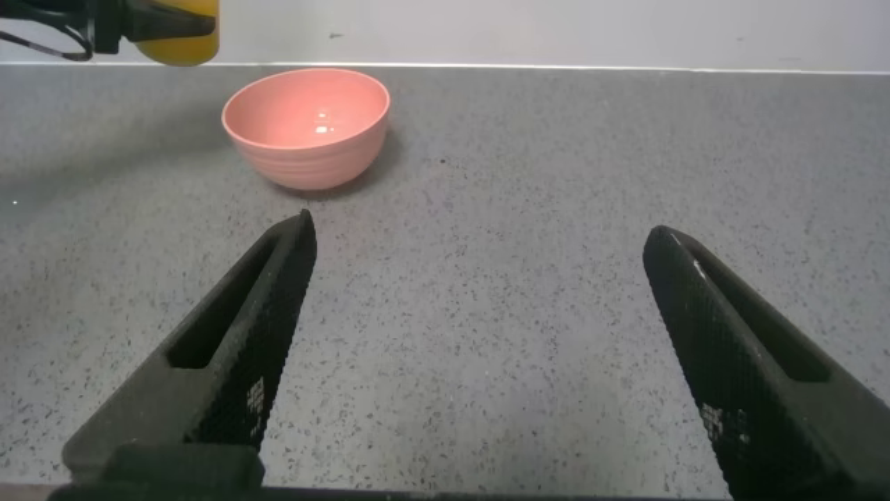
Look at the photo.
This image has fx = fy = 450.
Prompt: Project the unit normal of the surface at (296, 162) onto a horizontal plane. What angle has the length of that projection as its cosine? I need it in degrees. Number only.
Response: 13

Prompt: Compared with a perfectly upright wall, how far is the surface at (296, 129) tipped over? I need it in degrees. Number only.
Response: 40

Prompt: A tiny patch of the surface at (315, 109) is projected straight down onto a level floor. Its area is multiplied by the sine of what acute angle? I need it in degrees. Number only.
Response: 31

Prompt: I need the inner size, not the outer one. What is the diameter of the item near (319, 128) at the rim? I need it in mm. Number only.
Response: 130

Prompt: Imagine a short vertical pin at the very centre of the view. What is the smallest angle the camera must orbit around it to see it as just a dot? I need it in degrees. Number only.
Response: 45

